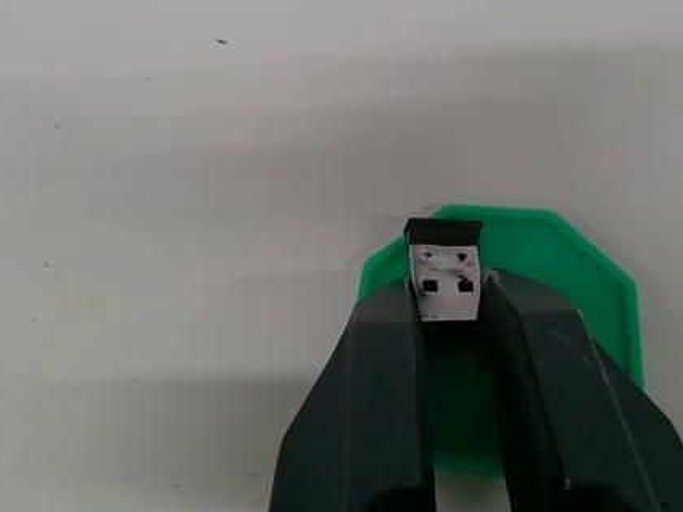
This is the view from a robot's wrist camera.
camera-to-spot at pixel (x=161, y=403) distance: 120 millimetres.
the green disc @ (x=583, y=280) camera distance: 107 millimetres.
true distance the spot at pixel (x=289, y=503) to the spot at pixel (x=622, y=350): 63 millimetres.
camera range to the spot at pixel (x=498, y=301): 86 millimetres.
nearest to cam (the spot at pixel (x=561, y=332)|the spot at pixel (x=332, y=242)): The spot at pixel (x=561, y=332).
farther object (the spot at pixel (x=622, y=350) | the spot at pixel (x=522, y=314)): The spot at pixel (x=622, y=350).
spatial distance the spot at pixel (x=522, y=314) to the green disc @ (x=583, y=280): 38 millimetres.
